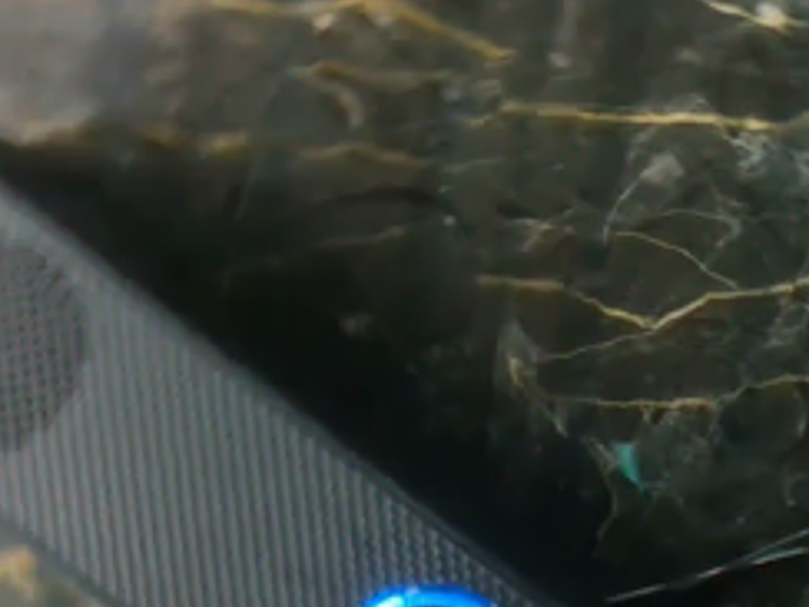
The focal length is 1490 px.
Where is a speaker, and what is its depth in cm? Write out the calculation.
Position in the image: (21, 373)
Edge pixels: (108, 606), (271, 393)
Span in pixels = √((271 - 108)² + (606 - 393)²) = 268 px
Physical span ≈ 5.4 cm
Distance = focal length × physical span / span in pixels = 1490 × 5.4 / 268 = 30.0 cm
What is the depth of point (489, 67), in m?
0.338
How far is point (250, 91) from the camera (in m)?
0.343
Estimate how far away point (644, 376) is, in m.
0.344
